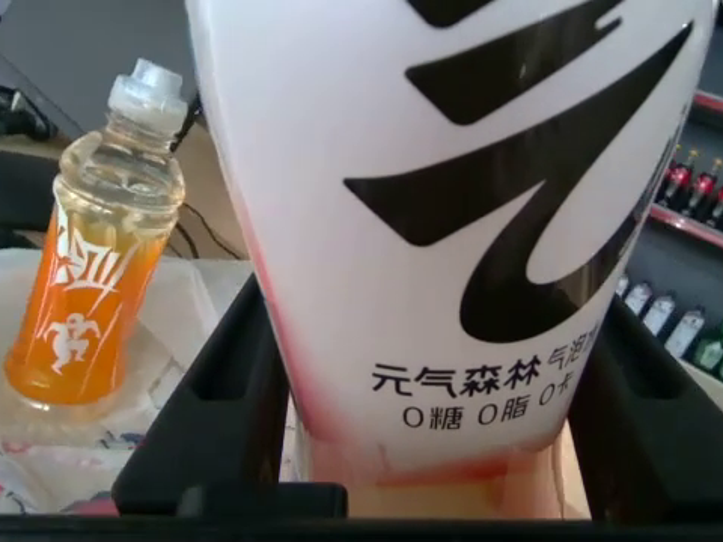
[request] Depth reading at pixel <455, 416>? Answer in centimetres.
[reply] 7.5 cm
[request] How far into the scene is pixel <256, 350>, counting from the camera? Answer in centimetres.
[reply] 9.1 cm
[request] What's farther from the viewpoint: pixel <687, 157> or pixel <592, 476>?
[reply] pixel <687, 157>
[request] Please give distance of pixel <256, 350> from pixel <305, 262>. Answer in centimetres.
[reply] 3.5 cm
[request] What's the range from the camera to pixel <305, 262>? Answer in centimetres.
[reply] 6.2 cm
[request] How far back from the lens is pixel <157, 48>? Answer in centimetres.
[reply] 48.7 cm
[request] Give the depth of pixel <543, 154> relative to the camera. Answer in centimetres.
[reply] 5.2 cm
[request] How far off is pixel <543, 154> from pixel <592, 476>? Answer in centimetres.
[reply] 6.2 cm
